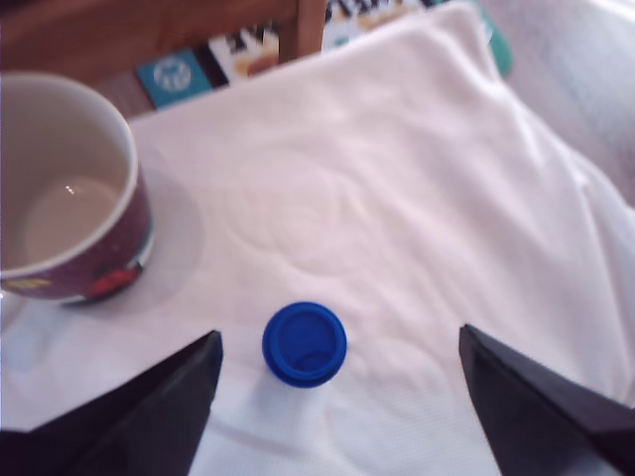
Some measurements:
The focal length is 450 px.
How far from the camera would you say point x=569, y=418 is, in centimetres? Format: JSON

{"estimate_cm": 8.1}

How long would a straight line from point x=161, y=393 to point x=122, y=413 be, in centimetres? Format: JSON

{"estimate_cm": 1.0}

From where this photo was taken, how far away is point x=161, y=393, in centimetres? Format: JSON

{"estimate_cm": 9.6}

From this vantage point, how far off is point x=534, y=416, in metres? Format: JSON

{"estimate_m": 0.091}

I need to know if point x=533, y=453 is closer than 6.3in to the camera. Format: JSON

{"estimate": true}

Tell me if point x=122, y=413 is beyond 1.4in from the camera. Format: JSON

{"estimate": true}

